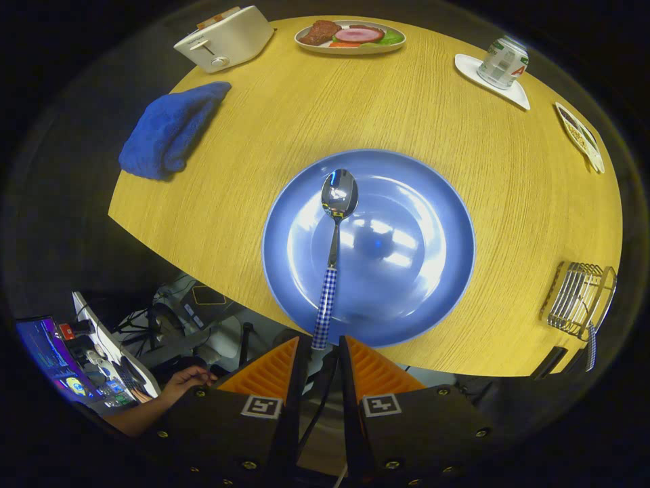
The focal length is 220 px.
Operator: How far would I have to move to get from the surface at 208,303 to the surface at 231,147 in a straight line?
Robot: Approximately 66.4 cm.
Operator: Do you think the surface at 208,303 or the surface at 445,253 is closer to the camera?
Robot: The surface at 445,253.
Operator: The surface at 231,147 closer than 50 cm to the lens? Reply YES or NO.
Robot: YES.
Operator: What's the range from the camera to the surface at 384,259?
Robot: Approximately 21.1 cm.
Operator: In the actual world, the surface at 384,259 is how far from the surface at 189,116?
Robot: Approximately 33.0 cm.
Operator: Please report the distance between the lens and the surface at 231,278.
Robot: Approximately 25.0 cm.
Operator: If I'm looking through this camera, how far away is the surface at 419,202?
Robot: Approximately 20.3 cm.
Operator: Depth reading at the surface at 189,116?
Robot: Approximately 21.4 cm.
